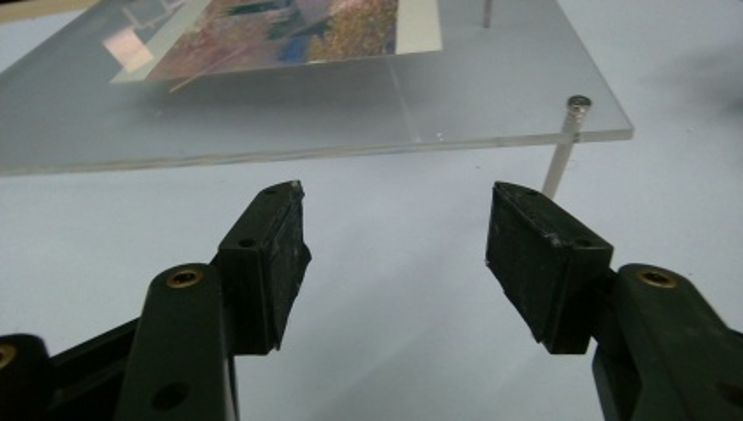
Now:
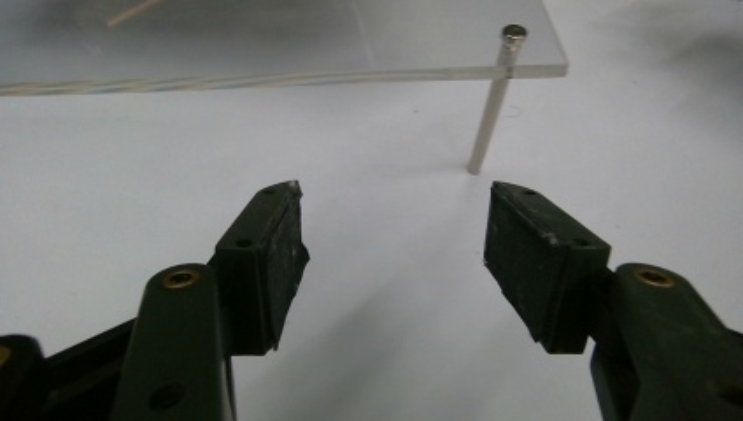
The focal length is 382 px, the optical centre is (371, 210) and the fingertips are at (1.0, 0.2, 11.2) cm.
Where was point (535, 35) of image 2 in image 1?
[598, 104]
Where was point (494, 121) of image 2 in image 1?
[560, 176]
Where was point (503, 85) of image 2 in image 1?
[568, 148]
